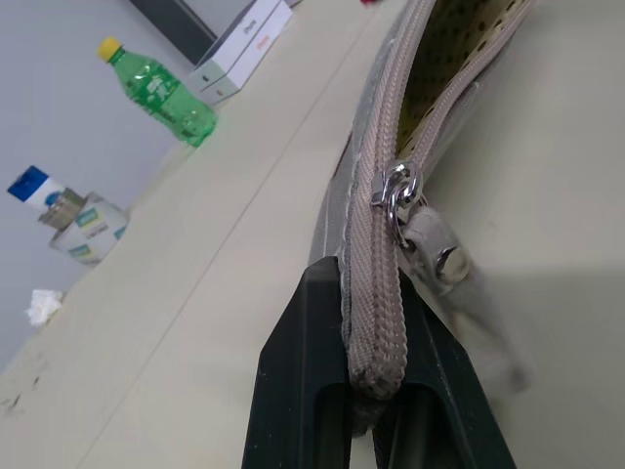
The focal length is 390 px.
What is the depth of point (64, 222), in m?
0.493
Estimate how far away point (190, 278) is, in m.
0.301
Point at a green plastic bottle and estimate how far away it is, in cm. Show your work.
Position in the image: (148, 83)
Opposite edges: (140, 105), (170, 72)
Apparent size = sqrt((170 - 140)^2 + (105 - 72)^2) = 45 px
True size ≈ 5.6 cm
Distance = focal length * true size / apparent size = 390 * 5.6 / 45 = 48.5 cm
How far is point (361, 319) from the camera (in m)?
0.062
